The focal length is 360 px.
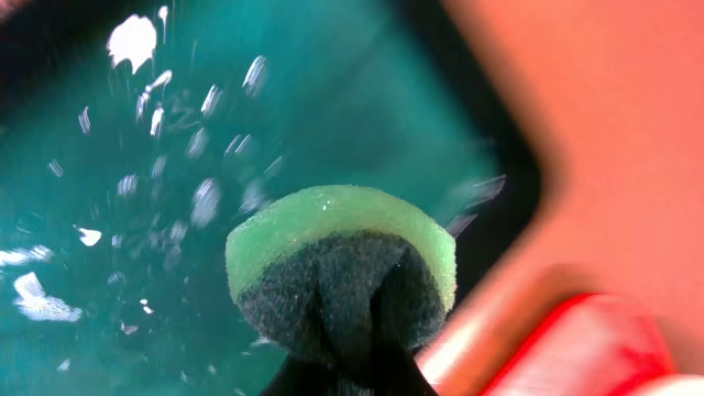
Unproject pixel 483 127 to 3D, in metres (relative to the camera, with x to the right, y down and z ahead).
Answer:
(0.067, -0.037, 0.183)

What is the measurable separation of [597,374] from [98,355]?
30.1 cm

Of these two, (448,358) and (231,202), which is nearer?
(231,202)

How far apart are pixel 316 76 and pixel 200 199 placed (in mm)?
70

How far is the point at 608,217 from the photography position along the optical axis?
0.227 m

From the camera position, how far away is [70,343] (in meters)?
0.139

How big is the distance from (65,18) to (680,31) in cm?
31.7

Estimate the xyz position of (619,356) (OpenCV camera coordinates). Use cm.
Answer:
(19.1, 11.3, 25.3)

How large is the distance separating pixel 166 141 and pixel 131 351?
0.290 ft

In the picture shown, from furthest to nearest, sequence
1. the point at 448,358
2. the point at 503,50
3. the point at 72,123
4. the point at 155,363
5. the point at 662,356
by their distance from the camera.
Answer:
the point at 662,356 > the point at 448,358 > the point at 503,50 > the point at 155,363 > the point at 72,123

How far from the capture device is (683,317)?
27.5 centimetres

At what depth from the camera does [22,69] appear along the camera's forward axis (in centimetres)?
11.9

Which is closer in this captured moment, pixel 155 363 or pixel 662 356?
pixel 155 363

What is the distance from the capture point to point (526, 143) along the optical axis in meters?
0.194

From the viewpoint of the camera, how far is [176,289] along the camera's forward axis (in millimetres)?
148

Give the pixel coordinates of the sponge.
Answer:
(342, 259)

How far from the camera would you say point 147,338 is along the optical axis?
0.148 metres

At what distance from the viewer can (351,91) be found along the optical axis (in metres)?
0.157
